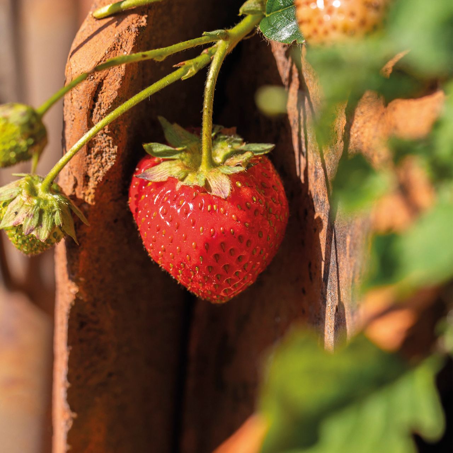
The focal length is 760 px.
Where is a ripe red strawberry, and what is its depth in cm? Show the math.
Position in the image: (212, 228)
Opposite edges: (136, 221), (284, 232)
Apparent span = √((284 − 136)² + (232 − 221)²) = 148 px
Physical span ≈ 3.1 cm
Depth = focal length × physical span / apparent span = 760 × 3.1 / 148 = 15.9 cm
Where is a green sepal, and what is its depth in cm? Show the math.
Position in the image: (190, 158)
Opposite edges: (137, 175), (273, 146)
Apparent span = √((273 − 137)² + (175 − 146)²) = 139 px
Physical span ≈ 2.9 cm
Depth = focal length × physical span / apparent span = 760 × 2.9 / 139 = 15.9 cm
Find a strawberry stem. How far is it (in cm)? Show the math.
Position in the image: (126, 59)
Opposite edges: (36, 108), (214, 35)
Apparent span = √((214 − 36)² + (108 − 35)²) = 192 px
Physical span ≈ 3.6 cm
Depth = focal length × physical span / apparent span = 760 × 3.6 / 192 = 14.2 cm
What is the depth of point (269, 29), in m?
0.152
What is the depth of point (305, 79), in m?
0.160
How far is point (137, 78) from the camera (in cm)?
16.4
